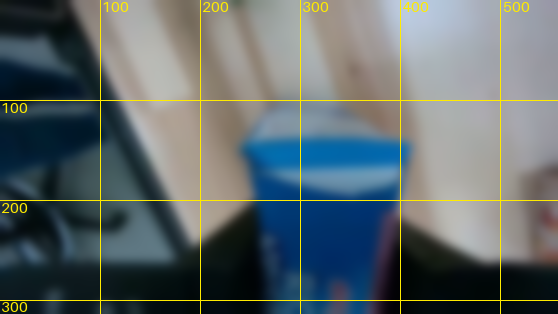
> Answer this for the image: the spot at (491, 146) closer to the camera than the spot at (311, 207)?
Nope.
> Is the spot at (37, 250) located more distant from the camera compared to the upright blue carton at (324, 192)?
Yep.
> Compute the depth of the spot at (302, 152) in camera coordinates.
6.1 centimetres.
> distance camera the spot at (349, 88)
17.0 centimetres.
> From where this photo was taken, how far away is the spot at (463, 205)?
17.7 centimetres.
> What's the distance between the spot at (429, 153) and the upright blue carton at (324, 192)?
13.8 centimetres.
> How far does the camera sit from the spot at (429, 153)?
17.2 centimetres.
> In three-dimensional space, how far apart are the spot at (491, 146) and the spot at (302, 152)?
15.9 centimetres.
